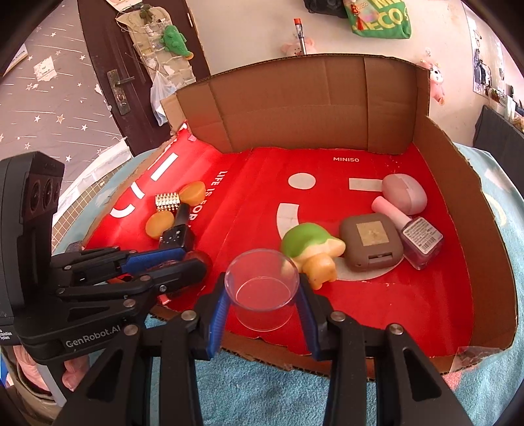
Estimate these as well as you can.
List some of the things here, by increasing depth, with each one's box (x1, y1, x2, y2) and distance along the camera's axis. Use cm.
nail polish bottle: [371, 196, 443, 270], 11.7 cm
green turtle toy: [280, 223, 346, 290], 12.3 cm
brown earbud case: [339, 213, 403, 271], 13.3 cm
orange round object: [145, 210, 175, 240], 20.5 cm
gold beaded hair clip: [155, 192, 180, 211], 22.2 cm
orange round object: [178, 181, 206, 207], 23.2 cm

